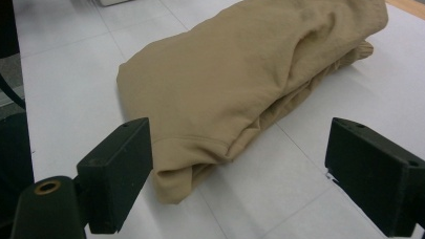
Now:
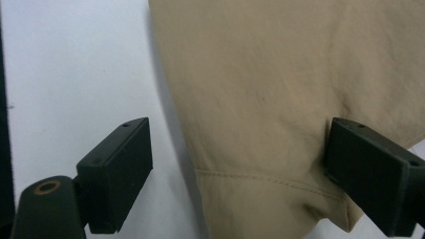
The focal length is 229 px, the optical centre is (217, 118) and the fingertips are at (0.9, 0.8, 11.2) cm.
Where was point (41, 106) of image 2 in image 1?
[52, 148]
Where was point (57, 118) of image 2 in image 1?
[62, 154]
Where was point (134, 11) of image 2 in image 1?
[108, 87]
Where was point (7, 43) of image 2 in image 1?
[30, 113]
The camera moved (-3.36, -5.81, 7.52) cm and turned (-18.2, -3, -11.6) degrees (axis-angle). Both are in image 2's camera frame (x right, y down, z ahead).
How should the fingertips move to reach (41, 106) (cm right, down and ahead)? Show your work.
Same point in image 1: (52, 148)
Lens distortion: small
With the camera's turn undone = (52, 148) rotated by (18.2, 3, 11.6) degrees = (69, 42)
Disparity in y = 42 - 106 = -64 px
Pixels from centre = 42 - 118 = -76 px
Depth = (focal length · move down - pixels from centre · move ahead) / disparity = (229 · (-5.81) - (-76) · 7.52) / (-64) = (-1330.49 - (-571.52)) / (-64) = -758.97 / (-64) = 11.9 cm
Right of the camera = (x - centre x) · depth / focal length = (41 - 217) · 11.9 / 229 = -9.1 cm
Down from the camera = (y - centre y) · depth / focal length = (106 - 118) · 11.9 / 229 = -0.6 cm
Offset = (right, down, depth) - fingertips = (-9.1, -0.6, 11.9) - (0.9, 0.8, 11.2) = (-10.0, -1.4, 0.7) cm
Would the fingertips close on that exact spot? no
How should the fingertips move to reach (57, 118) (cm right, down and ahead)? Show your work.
Same point in image 1: (62, 154)
Lens distortion: small
With the camera's turn undone = (62, 154) rotated by (18.2, 3, 11.6) degrees = (79, 51)
Disparity in y = 51 - 118 = -67 px
Pixels from centre = 51 - 118 = -67 px
Depth = (focal length · move down - pixels from centre · move ahead) / disparity = (229 · (-5.81) - (-67) · 7.52) / (-67) = (-1330.49 - (-503.84)) / (-67) = -826.65 / (-67) = 12.3 cm
Right of the camera = (x - centre x) · depth / focal length = (57 - 217) · 12.3 / 229 = -8.6 cm
Down from the camera = (y - centre y) · depth / focal length = (118 - 118) · 12.3 / 229 = 0.0 cm
Offset = (right, down, depth) - fingertips = (-8.6, 0.0, 12.3) - (0.9, 0.8, 11.2) = (-9.5, -0.8, 1.1) cm
Would the fingertips close on that exact spot? no
